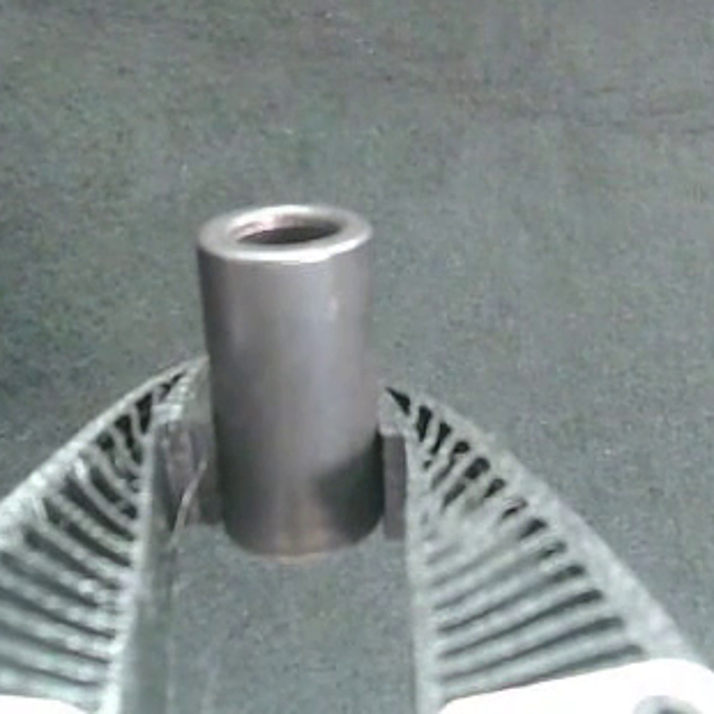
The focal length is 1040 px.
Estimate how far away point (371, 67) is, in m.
0.251
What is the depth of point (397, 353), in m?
0.222
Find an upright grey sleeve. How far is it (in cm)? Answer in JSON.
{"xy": [284, 367], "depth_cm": 11.0}
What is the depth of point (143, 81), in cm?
23.4
